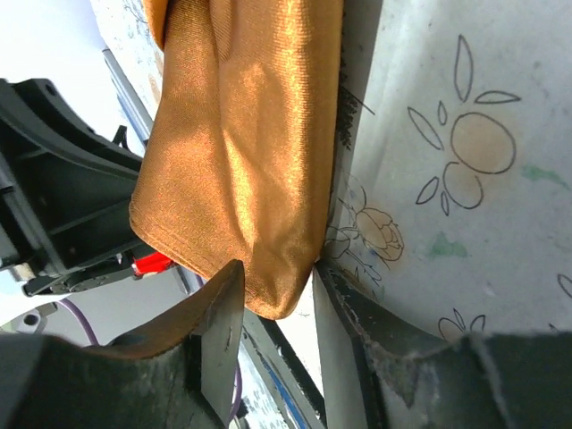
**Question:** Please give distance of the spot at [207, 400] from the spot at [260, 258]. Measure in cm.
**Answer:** About 7.6 cm apart.

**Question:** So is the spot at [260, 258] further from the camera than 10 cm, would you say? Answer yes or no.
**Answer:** Yes.

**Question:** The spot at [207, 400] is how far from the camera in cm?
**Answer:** Estimated at 7.2 cm.

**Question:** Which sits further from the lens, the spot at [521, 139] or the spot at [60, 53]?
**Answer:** It would be the spot at [60, 53].

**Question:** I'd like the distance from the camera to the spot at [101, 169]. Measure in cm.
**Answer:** The camera is 19.5 cm from the spot at [101, 169].

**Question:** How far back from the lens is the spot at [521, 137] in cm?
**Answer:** Close to 6.1 cm.

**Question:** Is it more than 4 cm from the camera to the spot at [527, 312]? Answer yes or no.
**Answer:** Yes.

